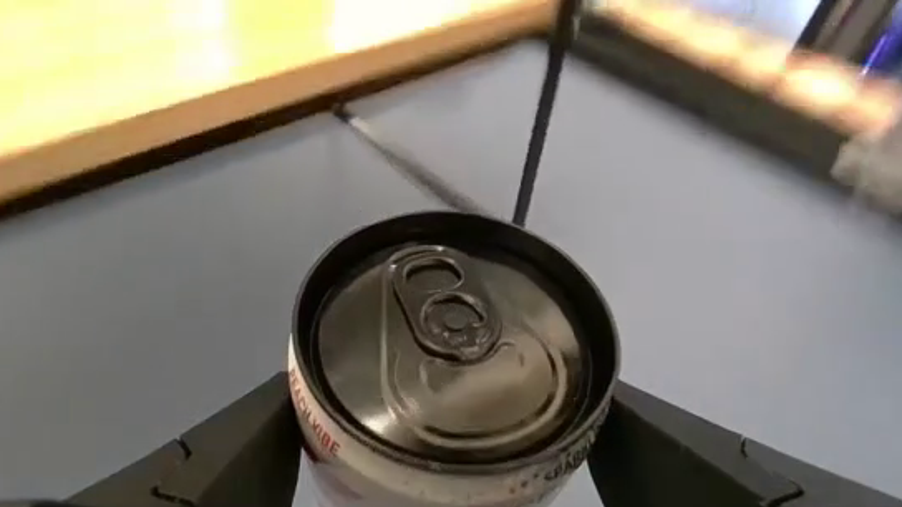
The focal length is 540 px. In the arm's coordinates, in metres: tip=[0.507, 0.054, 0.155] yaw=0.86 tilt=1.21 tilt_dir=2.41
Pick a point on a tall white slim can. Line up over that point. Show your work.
Tall white slim can: at (450, 398)
Going straight down, the gripper lands at: (443, 395)
Error right in the image ≈ -0.002 m
Error up in the image ≈ -0.019 m
Image right, in the arm's axes = (cos(yaw), sin(yaw)) = (cos(0.86), sin(0.86)) = (0.652, 0.758)
Image up, in the arm's axes = (-sin(yaw), cos(yaw)) = (-0.758, 0.652)
Move = error right × image right + error up × image up = -0.002 × (0.652, 0.758) + (-0.019) × (-0.758, 0.652) = (0.013, -0.014) m
Target = tip + move = (0.507, 0.054) + (0.013, -0.014) = (0.520, 0.040) m
Distance to move = √(0.013² + (-0.014)²) = 0.019 m
Lined up before the move (within 0.02 m)? 0.019 < 0.02, so yes
